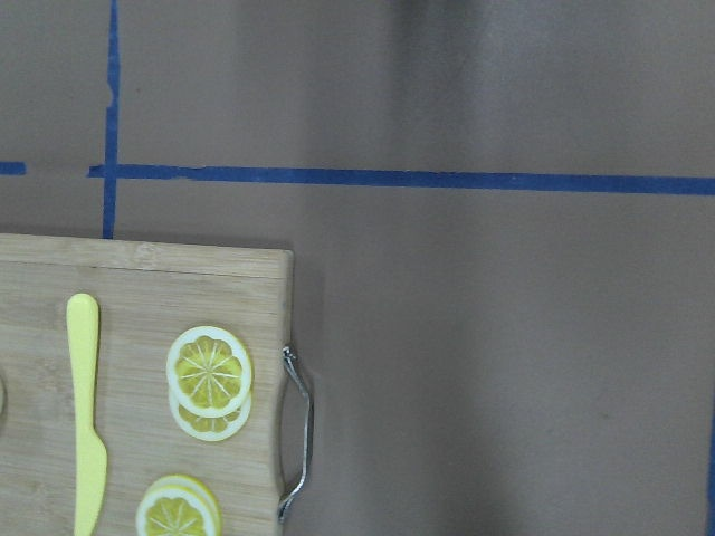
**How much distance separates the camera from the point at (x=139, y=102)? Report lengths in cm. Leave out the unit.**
36.2

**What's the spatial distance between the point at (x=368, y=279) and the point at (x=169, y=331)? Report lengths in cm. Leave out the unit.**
13.7

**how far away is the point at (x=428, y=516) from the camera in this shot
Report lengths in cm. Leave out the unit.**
33.3

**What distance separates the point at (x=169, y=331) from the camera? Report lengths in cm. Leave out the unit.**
34.4

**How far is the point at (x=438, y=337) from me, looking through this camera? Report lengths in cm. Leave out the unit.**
32.8

